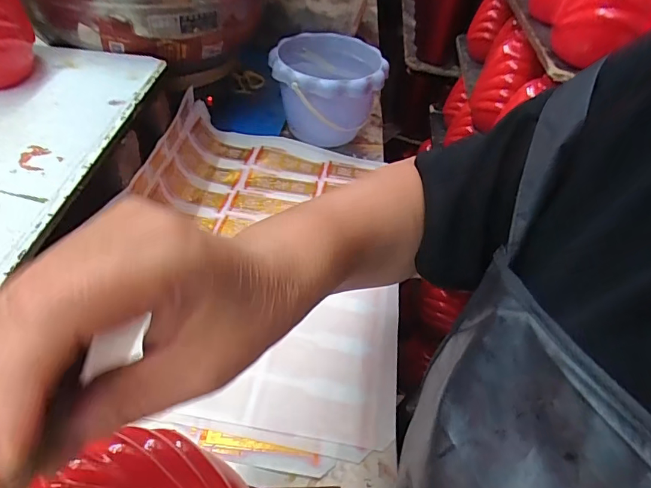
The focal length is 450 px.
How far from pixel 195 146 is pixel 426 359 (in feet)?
2.219

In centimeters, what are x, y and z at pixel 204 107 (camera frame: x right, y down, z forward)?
(-16.5, -18.6, 60.8)

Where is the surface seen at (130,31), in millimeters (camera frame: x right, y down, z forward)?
(-210, -229, 480)

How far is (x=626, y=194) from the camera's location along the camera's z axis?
209mm

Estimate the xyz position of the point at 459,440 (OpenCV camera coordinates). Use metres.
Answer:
(0.067, 0.099, 0.224)

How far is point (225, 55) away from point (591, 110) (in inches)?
18.48

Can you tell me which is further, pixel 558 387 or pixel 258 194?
pixel 258 194

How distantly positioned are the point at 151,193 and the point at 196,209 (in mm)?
57

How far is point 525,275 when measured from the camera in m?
0.231

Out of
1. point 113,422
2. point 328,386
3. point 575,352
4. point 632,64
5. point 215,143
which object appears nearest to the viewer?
point 113,422

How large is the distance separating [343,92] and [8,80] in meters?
0.361

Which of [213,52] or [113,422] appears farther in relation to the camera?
[213,52]

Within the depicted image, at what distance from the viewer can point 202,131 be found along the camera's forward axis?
60.4 cm

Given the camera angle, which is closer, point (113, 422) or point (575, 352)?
point (113, 422)

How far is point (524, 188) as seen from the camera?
244 mm

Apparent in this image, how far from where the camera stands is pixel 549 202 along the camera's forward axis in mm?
235

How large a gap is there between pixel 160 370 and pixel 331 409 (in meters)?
0.250

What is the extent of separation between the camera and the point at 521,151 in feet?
0.874

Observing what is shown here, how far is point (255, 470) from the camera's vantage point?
338 mm

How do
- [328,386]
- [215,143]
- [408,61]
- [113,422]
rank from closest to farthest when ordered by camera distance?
1. [113,422]
2. [328,386]
3. [215,143]
4. [408,61]

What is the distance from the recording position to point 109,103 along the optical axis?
1.411 ft

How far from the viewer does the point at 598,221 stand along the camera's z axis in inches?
8.50

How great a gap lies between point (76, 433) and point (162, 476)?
0.086 meters
